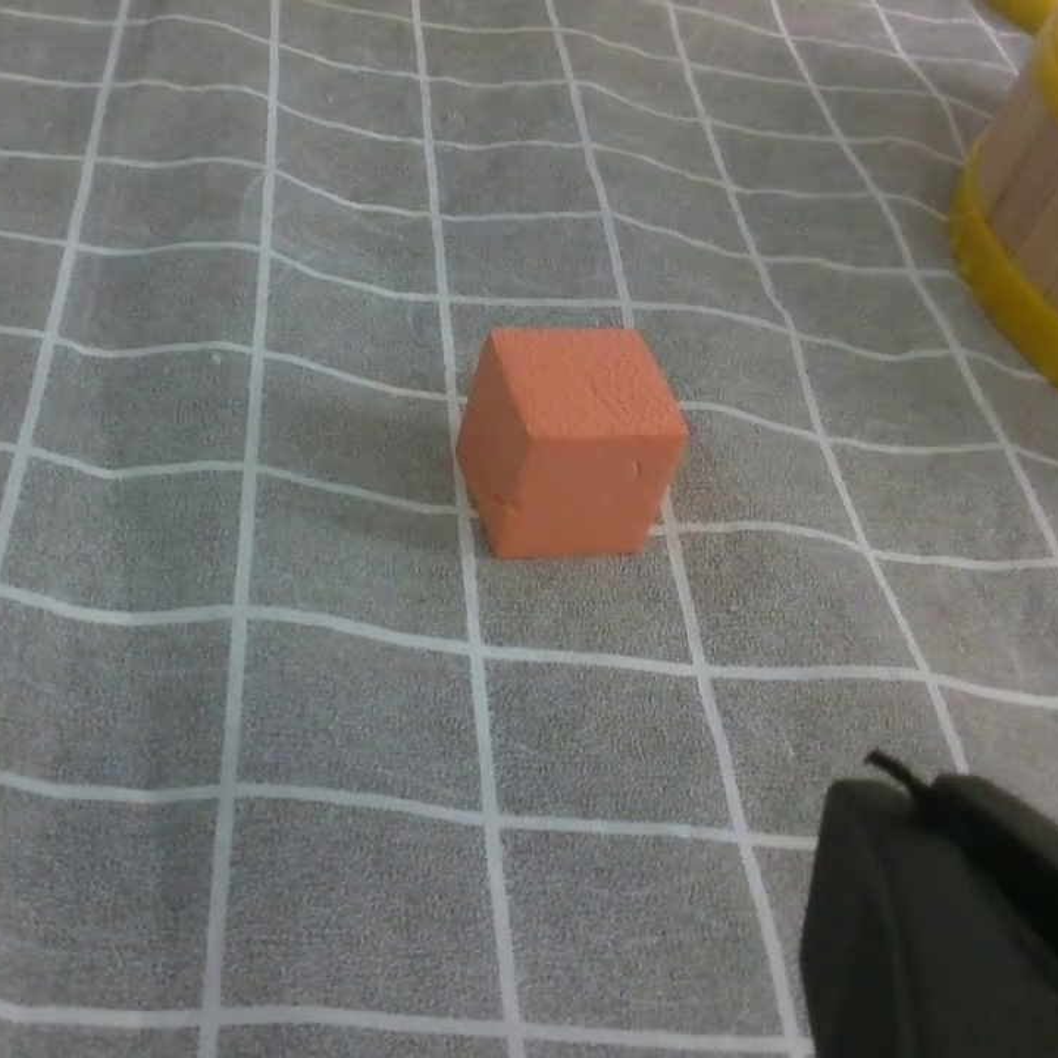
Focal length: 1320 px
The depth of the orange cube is 26.4 centimeters.
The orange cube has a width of 5.1 centimeters.
